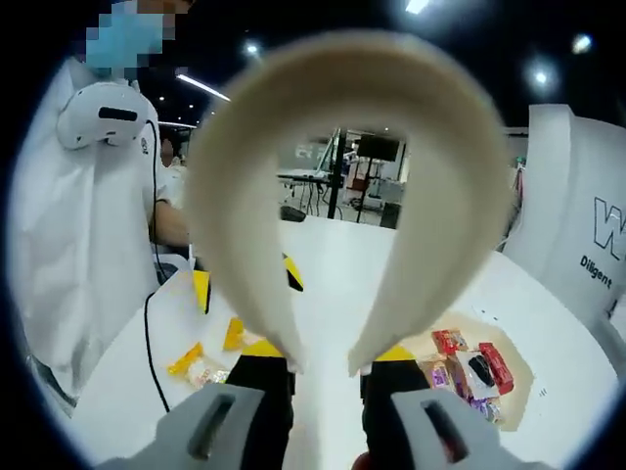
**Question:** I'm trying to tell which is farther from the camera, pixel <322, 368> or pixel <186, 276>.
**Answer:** pixel <186, 276>

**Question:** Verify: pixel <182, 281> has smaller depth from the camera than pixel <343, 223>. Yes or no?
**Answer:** yes

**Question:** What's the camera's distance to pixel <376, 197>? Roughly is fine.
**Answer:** 3902mm

